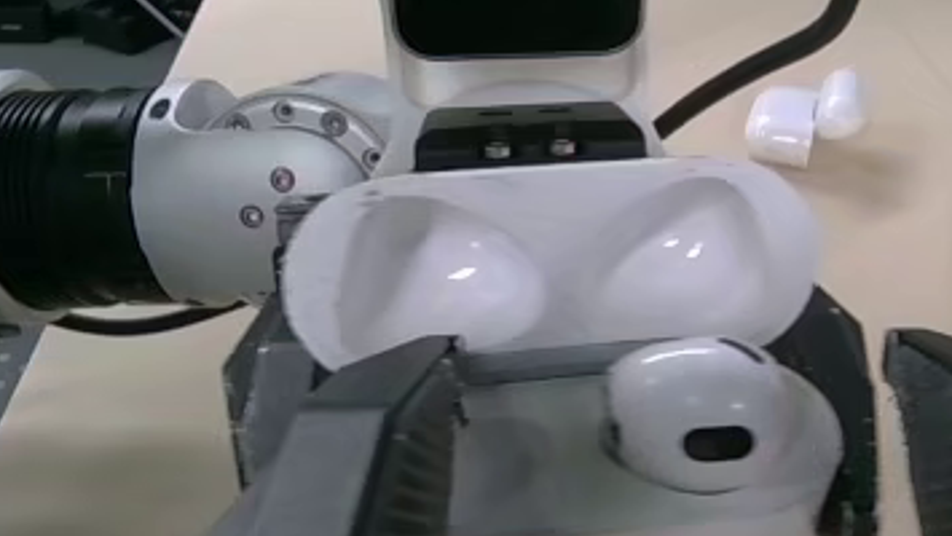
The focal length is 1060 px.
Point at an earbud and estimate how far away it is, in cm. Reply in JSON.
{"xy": [703, 411], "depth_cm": 10.6}
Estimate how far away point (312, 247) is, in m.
0.111
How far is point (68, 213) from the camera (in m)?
0.246
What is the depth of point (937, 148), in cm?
52.0
